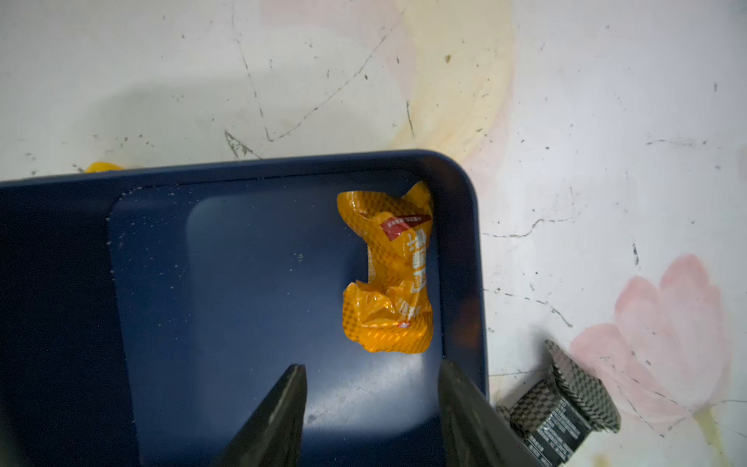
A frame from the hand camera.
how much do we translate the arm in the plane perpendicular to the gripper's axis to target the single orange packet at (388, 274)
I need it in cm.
right: 0.9 cm and up: 0.3 cm
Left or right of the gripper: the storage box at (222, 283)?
left
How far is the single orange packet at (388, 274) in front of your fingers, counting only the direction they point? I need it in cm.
5.5 cm
